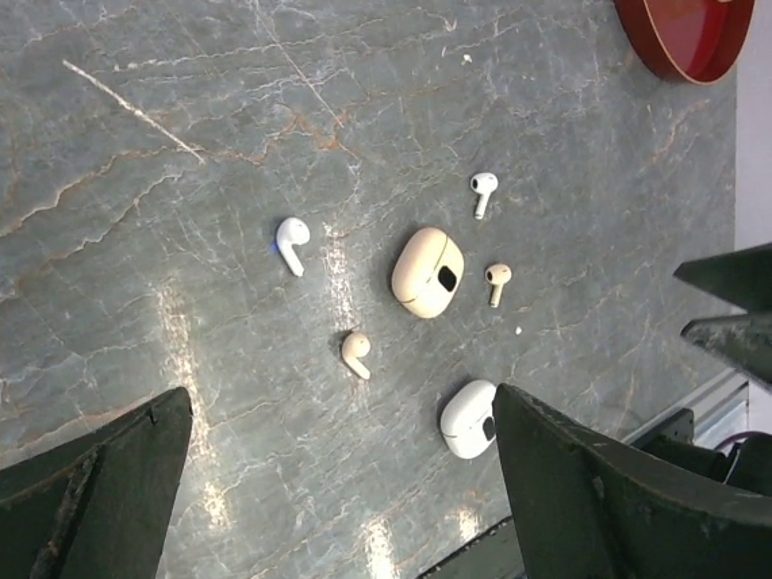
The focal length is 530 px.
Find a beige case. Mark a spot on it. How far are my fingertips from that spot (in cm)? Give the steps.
Where the fingertips would meet: pixel (341, 393), depth ≈ 14.9 cm
Beige case: pixel (427, 271), depth ≈ 32.2 cm
Forward = object depth - fingertip depth = 32.2 - 14.9 = 17.3 cm
Right of the fingertips ≈ 5.1 cm
Down from the fingertips ≈ -5.2 cm
Straight-line distance = sqrt(forward^2 + right^2 + down^2) = sqrt(17.3^2 + 5.1^2 + (-5.2)^2) = 18.8 cm
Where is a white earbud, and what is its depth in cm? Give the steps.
Pixel: (292, 233)
Edges: (288, 263), (296, 218)
Span in the image = sqrt((296 - 288)^2 + (263 - 218)^2) = 46 px
Actual span ≈ 2.4 cm
Distance = focal length * actual span / span in the image = 530 * 2.4 / 46 = 27.7 cm
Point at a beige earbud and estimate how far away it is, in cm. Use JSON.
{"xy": [356, 345], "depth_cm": 31.0}
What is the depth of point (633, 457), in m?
0.093
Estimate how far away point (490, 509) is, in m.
0.419
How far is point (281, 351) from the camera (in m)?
0.294
